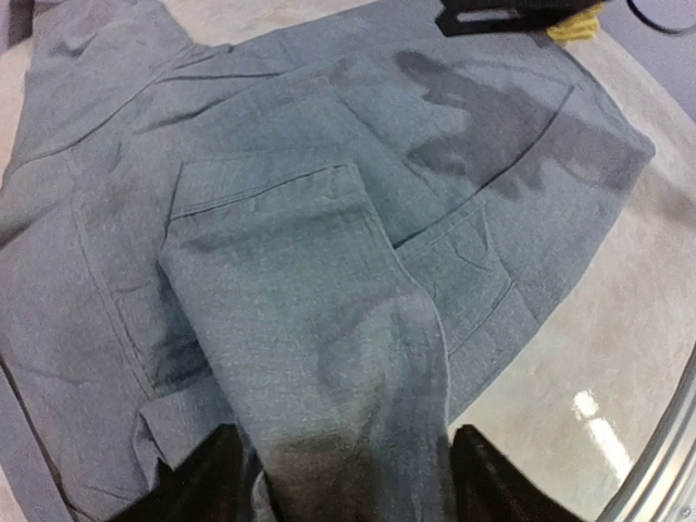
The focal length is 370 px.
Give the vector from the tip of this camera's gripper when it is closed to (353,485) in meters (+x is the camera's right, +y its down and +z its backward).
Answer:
(0.003, 0.030, -0.023)

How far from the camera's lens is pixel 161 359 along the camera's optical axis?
0.161m

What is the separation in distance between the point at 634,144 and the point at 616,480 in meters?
0.337

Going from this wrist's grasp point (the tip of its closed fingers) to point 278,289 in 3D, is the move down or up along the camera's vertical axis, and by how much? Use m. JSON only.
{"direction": "up", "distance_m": 0.037}

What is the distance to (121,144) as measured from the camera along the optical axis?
212mm

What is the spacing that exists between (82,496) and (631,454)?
35.1cm

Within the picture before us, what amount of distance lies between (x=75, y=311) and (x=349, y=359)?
145 millimetres

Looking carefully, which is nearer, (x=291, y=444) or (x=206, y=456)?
(x=206, y=456)

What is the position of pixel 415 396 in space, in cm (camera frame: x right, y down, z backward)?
(2.8, 5.5, -13.5)

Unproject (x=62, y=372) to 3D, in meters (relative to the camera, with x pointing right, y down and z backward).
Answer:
(-0.150, 0.063, -0.150)

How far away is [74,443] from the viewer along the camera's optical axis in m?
0.140

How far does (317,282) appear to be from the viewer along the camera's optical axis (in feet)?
0.537

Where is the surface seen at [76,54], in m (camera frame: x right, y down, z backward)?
(-0.268, -0.199, -0.263)

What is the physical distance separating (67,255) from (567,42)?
1.958 ft

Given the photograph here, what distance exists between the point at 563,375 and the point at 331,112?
9.76 inches

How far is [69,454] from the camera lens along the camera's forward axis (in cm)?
13.8

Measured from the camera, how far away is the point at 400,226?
0.726 feet

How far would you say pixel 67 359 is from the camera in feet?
0.498

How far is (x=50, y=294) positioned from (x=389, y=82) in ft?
0.932

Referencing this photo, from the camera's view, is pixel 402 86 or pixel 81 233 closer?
pixel 81 233

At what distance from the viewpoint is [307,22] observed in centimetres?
31.4

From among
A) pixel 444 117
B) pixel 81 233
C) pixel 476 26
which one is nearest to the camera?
pixel 81 233

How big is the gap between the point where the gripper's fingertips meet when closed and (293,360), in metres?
0.053

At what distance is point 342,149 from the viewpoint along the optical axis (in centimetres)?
24.5

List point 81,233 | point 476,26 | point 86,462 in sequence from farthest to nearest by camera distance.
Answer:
point 476,26
point 81,233
point 86,462

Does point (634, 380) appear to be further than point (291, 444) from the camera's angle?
Yes

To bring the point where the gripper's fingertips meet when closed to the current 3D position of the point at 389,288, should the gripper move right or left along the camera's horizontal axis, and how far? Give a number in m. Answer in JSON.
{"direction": "right", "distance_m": 0.019}
